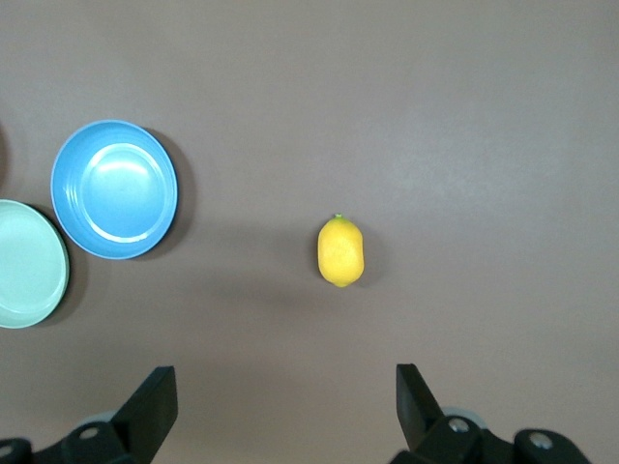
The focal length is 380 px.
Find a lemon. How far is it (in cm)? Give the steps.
Position in the image: (340, 251)
Endpoints: (337, 214), (342, 287)
Size in the image = √((342 - 337)² + (287 - 214)²) = 73 px
Actual size ≈ 9.3 cm
Depth = focal length · actual size / size in the image = 380 · 9.3 / 73 = 48.4 cm
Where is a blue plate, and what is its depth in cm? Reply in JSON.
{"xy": [114, 188], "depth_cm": 54.5}
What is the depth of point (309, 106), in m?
0.502
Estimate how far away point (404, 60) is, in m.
0.478
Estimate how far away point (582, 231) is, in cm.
46.2
